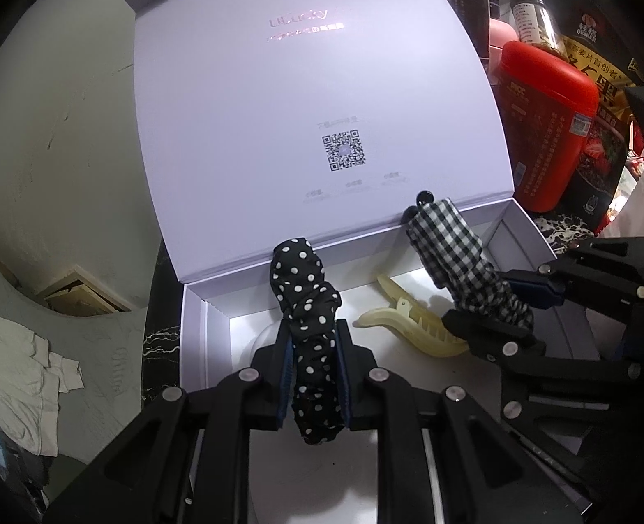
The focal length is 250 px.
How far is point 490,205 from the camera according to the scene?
13.1cm

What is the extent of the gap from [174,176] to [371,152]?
107 mm

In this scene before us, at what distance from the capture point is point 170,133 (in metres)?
0.109

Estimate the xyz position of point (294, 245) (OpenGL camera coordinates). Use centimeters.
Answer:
(-1.3, 0.8, -12.4)

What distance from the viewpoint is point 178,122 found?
0.107 m

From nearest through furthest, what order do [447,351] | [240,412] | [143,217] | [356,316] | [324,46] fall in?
[240,412]
[324,46]
[447,351]
[356,316]
[143,217]

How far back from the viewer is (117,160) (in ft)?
0.900

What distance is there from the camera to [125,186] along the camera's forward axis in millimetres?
316

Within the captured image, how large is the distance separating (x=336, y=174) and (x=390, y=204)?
0.032 m

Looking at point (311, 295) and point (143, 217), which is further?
point (143, 217)

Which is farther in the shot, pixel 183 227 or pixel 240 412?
pixel 183 227

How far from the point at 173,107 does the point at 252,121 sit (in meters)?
0.051

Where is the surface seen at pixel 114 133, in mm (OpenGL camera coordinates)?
(-303, 187, -238)

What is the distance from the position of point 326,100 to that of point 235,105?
0.047 m

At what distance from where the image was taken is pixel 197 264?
13.1cm

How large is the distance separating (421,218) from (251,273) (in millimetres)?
95

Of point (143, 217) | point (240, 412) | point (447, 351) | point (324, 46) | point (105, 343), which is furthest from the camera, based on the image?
point (105, 343)

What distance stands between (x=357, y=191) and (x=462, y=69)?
4.33 inches

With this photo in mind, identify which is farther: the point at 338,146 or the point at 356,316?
the point at 356,316

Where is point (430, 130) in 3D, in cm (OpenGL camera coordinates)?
(6.0, 7.1, -11.5)

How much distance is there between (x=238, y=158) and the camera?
116 mm

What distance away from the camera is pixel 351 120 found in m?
0.113

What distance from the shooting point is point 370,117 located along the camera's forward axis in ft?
0.370
